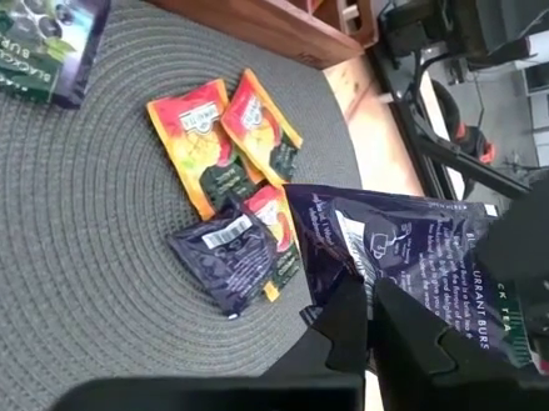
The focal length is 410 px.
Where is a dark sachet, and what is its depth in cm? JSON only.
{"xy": [224, 247], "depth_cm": 25.6}
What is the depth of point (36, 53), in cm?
18.1
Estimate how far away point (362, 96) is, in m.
0.460
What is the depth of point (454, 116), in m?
2.106
